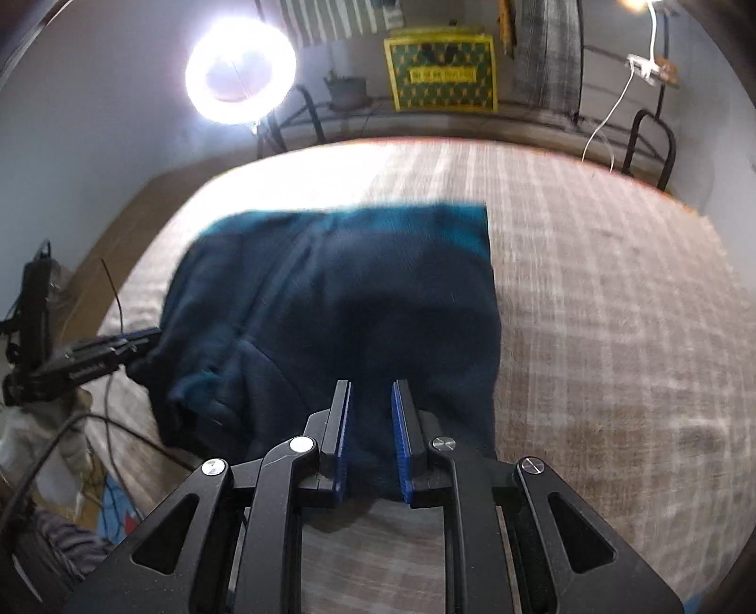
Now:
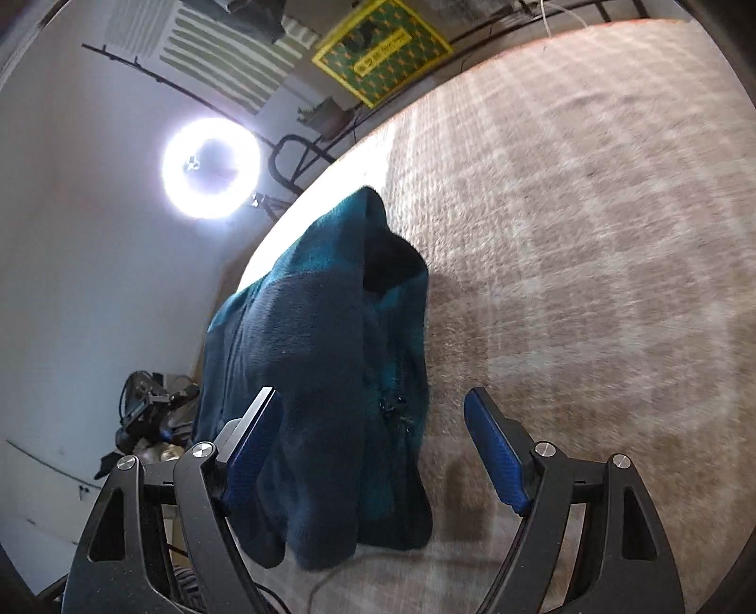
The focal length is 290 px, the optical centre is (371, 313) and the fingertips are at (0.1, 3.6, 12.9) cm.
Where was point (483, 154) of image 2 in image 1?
[537, 227]
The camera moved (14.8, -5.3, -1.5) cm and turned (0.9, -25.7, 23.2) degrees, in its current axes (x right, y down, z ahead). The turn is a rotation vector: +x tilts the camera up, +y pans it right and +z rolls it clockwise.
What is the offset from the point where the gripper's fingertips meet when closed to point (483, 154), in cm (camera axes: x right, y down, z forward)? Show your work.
Match in image 1: (537, 227)
Lens distortion: too large to triangulate
Estimated depth ≈ 20.4 cm
Right of the camera ≈ 9.4 cm
Down from the camera ≈ -13.4 cm
Offset = (right, down, depth) − fingertips = (9.4, -13.4, 20.4) − (0.1, 3.6, 12.9) = (9.3, -17.0, 7.5) cm
Between the fingers? no
